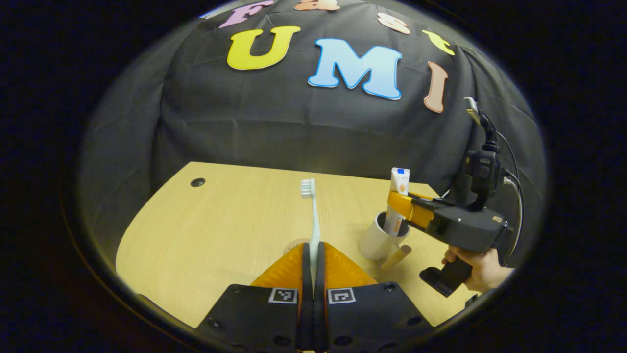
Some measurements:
Query: how far away is point (423, 177) from the white cup at (373, 240)
[millimetres]
Result: 809
Query: Determine the distance from the toothpaste at (397, 189) to point (272, 222). [millimetres]
Result: 312
Query: camera to the white cup at (373, 240) distance pls
[millimetres]
Result: 294
Query: What's the range from the camera to point (423, 177) in millimetres?
Result: 830
Query: Where along the depth axis is the light wooden desk at (221, 221), counting from the camera in millimetres?
Result: 356
Query: what is distance of point (373, 262) to the camera
[millimetres]
Result: 308
